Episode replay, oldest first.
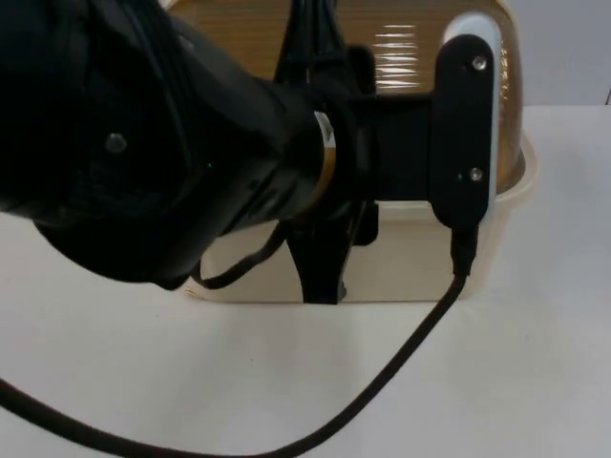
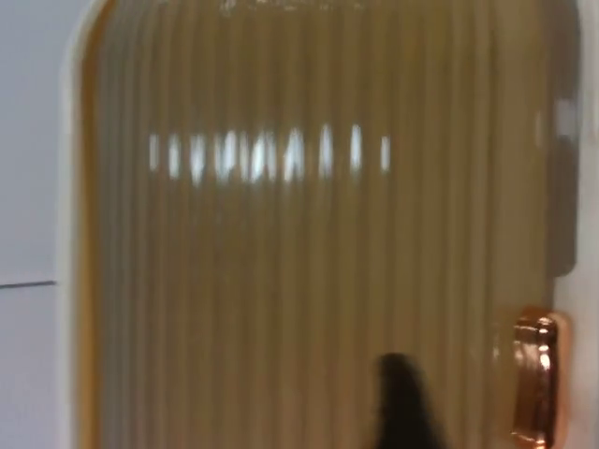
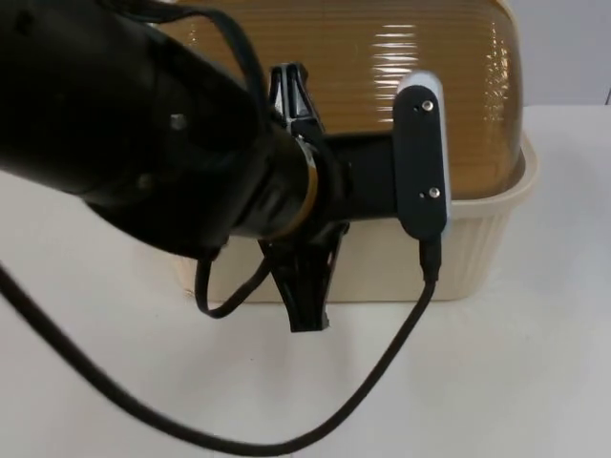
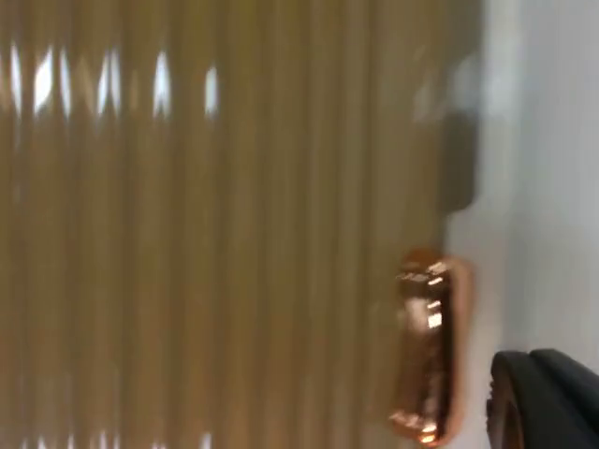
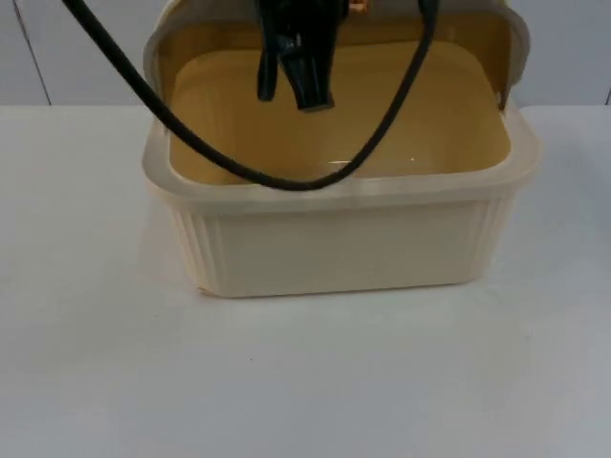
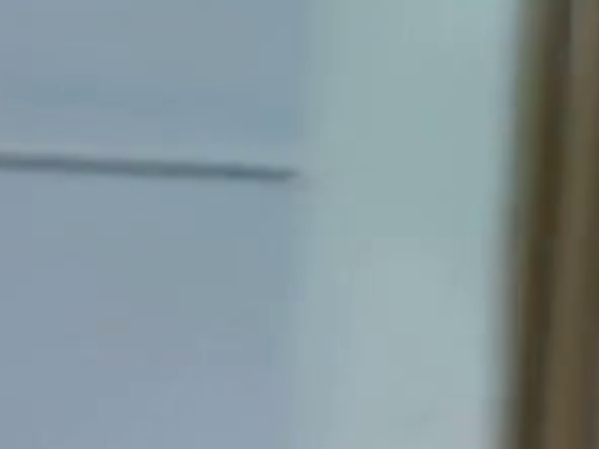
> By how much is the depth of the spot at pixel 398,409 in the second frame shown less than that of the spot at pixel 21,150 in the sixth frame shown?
30.2cm.
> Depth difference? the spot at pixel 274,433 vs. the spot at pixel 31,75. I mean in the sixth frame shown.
7.6cm.
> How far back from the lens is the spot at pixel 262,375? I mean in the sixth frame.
46.1cm.
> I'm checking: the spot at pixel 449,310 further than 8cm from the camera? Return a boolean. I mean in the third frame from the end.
True
